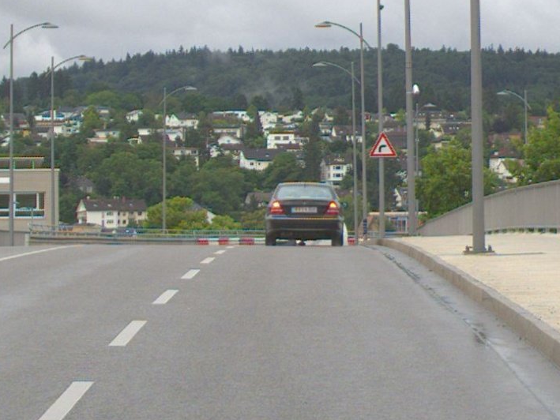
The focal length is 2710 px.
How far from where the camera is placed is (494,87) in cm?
3606

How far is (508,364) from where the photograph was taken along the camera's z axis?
17.8 meters

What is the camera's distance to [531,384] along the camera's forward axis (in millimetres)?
15851

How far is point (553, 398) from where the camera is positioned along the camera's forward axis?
1491 cm

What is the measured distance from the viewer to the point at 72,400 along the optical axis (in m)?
14.4
